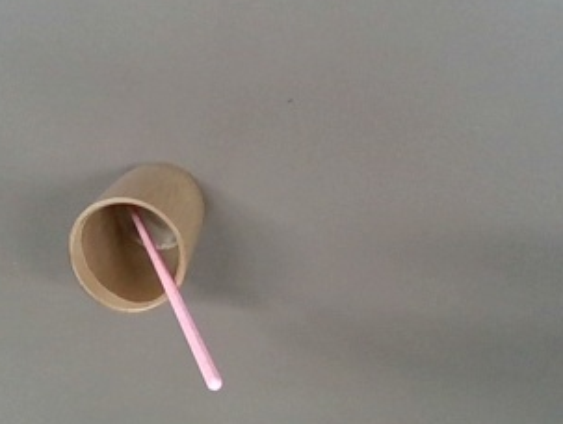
Estimate depth: pixel 225,235. No need to be exact. -> ~61 centimetres
Kindly provide the distance between pixel 378,387 and pixel 225,235. No need to be exact. -> ~19 centimetres
Tell me how far into the scene pixel 34,421 sits, measured from the camera. No need to be exact. -> ~66 centimetres
For this image, determine the depth of pixel 227,222. No need to be exact. -> ~61 centimetres
How far from the camera would you say pixel 378,387 is? No need to be exact. -> ~65 centimetres
depth of pixel 379,153
No need to be exact. -> ~59 centimetres
What distance is pixel 446,266 from the camera at? No need to be exact. -> ~62 centimetres
